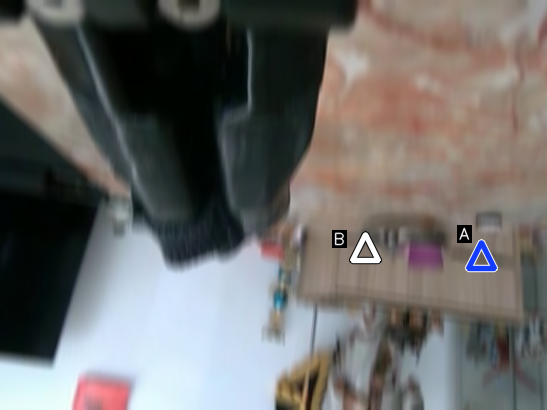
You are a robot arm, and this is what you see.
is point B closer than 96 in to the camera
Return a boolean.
True

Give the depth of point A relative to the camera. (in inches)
44.7

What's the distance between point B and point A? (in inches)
14.9

